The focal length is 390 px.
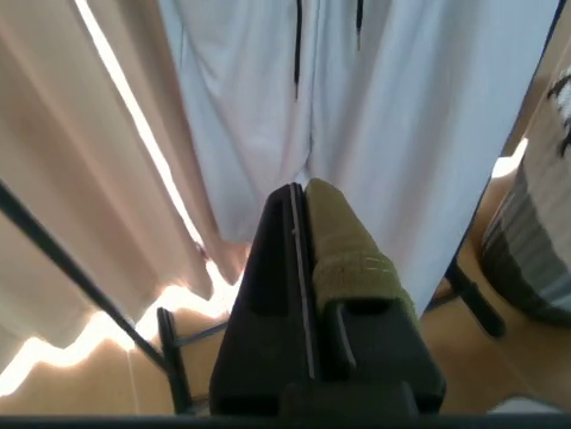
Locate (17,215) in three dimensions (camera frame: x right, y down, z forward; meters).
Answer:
(-0.305, 0.001, 0.427)

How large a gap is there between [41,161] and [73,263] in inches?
6.59

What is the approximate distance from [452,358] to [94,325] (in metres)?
0.871

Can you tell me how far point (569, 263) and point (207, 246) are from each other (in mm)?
683

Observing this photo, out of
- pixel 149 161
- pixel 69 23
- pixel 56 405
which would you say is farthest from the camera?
pixel 56 405

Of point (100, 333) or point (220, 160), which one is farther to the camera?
point (100, 333)

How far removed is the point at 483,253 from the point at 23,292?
3.468 feet

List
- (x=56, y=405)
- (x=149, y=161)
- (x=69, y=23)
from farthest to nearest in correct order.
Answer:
(x=56, y=405) > (x=149, y=161) > (x=69, y=23)

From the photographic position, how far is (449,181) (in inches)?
12.41

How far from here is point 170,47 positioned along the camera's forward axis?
20.02 inches

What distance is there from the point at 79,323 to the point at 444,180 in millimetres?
881

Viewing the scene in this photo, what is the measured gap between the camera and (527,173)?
77.6 cm

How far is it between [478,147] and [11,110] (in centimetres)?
55.0

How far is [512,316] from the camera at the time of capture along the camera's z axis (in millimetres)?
950

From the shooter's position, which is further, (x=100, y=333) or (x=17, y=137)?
(x=100, y=333)

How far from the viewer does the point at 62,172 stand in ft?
1.928

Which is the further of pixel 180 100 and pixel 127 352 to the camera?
pixel 127 352

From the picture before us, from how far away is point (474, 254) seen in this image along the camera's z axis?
1037mm

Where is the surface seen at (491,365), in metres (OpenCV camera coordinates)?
(0.471, 0.344, 0.889)

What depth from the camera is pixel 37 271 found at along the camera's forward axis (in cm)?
70.8

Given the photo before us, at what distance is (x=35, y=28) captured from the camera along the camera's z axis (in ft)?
1.402

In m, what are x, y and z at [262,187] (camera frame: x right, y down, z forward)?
(-0.041, -0.047, 0.673)

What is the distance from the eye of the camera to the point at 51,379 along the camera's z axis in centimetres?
91.6
